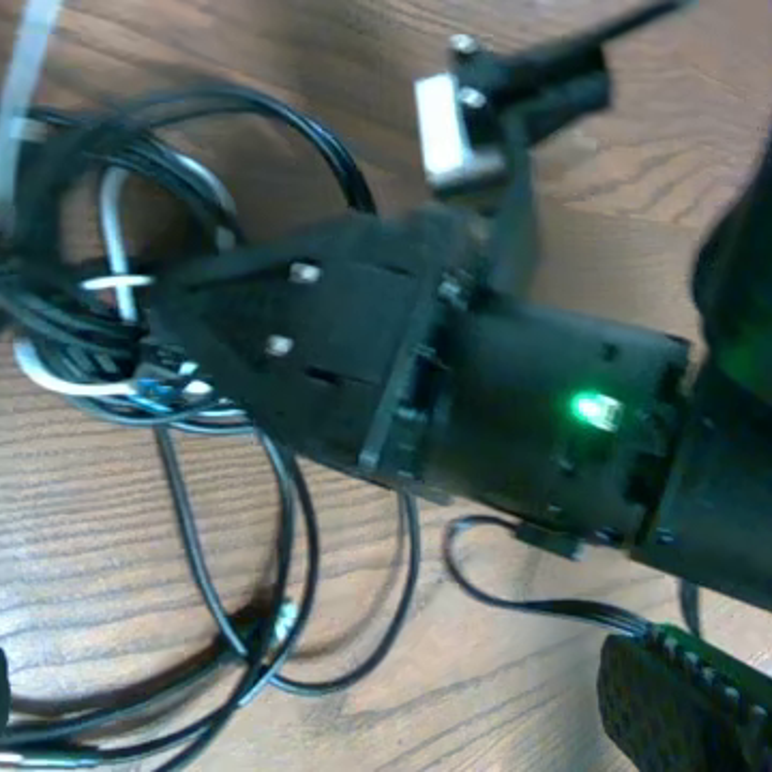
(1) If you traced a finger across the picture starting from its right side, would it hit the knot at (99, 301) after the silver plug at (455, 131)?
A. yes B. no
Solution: A
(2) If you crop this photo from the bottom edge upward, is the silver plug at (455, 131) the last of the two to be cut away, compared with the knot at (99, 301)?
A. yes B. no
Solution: A
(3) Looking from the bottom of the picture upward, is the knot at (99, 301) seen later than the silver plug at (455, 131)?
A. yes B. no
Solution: B
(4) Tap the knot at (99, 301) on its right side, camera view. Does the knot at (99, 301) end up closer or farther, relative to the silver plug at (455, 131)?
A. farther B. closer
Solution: A
